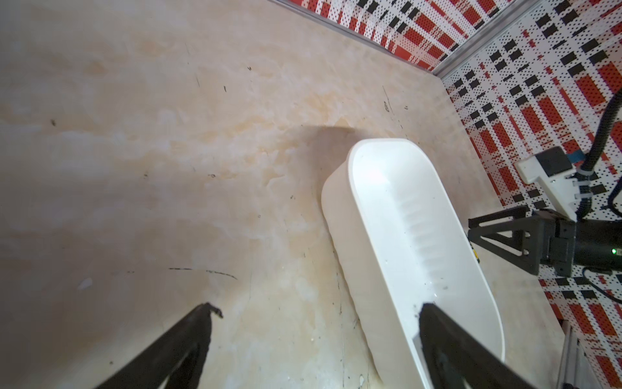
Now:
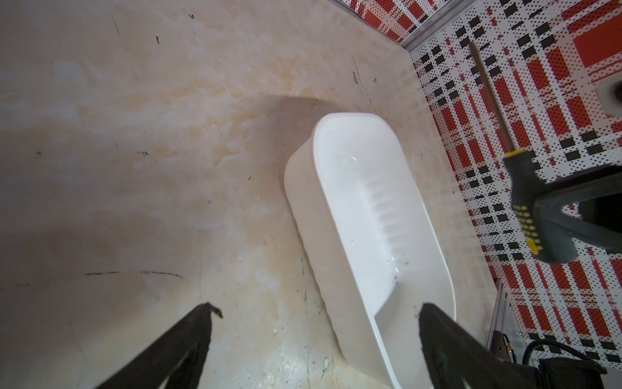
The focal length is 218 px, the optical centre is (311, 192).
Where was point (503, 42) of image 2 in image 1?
[544, 62]
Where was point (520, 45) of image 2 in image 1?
[565, 63]
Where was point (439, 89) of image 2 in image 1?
[476, 112]
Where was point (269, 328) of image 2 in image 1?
[307, 335]
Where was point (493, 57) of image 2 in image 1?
[534, 77]
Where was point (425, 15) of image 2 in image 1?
[455, 44]
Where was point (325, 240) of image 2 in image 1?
[360, 253]
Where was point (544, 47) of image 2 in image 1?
[594, 63]
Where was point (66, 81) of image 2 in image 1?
[164, 124]
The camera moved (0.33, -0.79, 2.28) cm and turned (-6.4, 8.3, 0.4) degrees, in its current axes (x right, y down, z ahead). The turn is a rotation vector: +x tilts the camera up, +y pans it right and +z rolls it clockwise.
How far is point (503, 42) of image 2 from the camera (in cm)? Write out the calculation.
Match in image 1: (544, 62)
Lens distortion: small, but non-square pixels can throw off triangulation
Depth ~ 56.1 cm
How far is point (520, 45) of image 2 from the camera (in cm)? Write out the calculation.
Match in image 1: (565, 63)
Lens distortion: small, but non-square pixels can throw off triangulation
Depth ~ 54.1 cm
